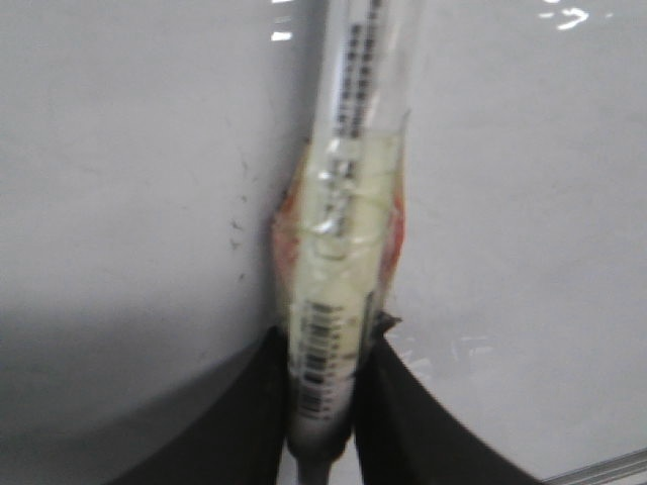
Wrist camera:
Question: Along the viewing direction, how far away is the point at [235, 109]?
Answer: approximately 3.9 inches

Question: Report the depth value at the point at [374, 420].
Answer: approximately 3.4 inches

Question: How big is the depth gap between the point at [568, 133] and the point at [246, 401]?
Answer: approximately 1.4 inches

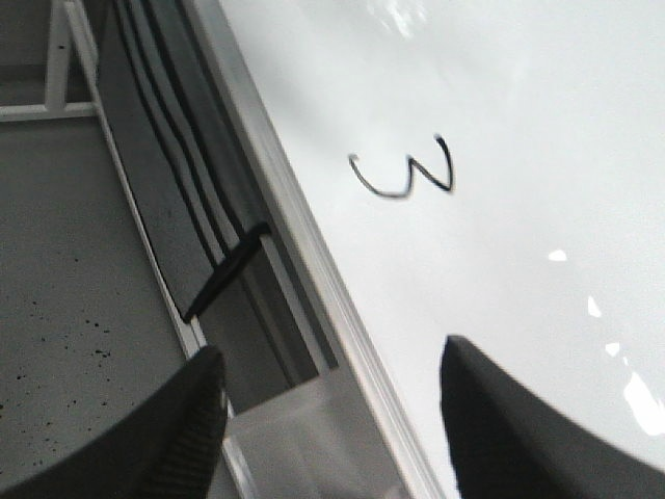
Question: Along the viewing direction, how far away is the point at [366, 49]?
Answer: approximately 12.7 inches

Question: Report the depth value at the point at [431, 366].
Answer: approximately 11.6 inches

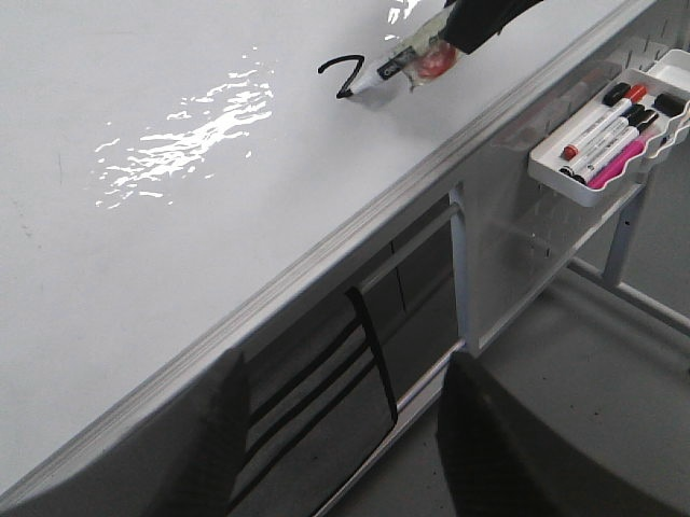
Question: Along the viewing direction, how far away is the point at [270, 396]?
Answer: approximately 17.4 inches

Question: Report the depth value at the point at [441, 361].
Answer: approximately 27.5 inches

